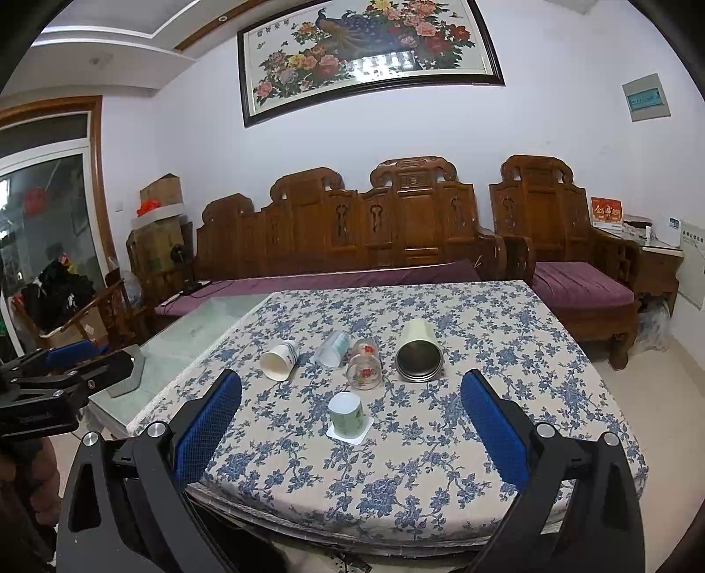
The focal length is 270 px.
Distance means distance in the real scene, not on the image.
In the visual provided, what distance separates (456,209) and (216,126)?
75.88 inches

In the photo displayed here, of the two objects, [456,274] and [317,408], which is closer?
[317,408]

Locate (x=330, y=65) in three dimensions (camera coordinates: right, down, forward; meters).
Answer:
(-0.141, -1.553, 1.322)

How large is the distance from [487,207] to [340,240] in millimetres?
941

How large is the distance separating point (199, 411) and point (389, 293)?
867 millimetres

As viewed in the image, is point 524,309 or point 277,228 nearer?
point 524,309

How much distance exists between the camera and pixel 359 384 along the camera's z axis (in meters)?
0.508

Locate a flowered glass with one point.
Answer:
[364, 364]

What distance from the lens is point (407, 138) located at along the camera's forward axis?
1.431 metres

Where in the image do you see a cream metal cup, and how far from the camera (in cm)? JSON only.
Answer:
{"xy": [419, 351], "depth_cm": 50.3}

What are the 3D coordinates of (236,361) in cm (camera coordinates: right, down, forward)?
(-29.1, 16.4, 63.5)

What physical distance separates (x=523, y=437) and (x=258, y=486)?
1.256 feet

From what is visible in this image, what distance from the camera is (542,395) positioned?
372mm

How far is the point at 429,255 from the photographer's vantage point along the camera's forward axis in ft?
5.013

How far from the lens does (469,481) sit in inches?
10.73

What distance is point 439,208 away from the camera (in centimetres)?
147.4

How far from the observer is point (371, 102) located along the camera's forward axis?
139.4 cm

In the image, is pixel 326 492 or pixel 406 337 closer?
pixel 326 492

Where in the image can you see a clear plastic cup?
(333,348)

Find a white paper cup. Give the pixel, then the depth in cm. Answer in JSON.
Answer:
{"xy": [279, 359], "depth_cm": 53.9}

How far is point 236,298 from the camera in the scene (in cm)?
112.7
